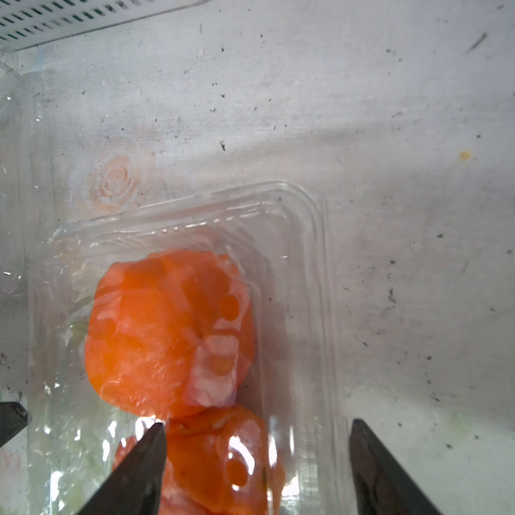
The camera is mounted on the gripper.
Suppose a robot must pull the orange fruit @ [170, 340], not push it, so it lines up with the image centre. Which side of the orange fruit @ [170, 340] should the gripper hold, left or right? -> right
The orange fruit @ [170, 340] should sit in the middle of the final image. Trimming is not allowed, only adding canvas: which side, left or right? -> left
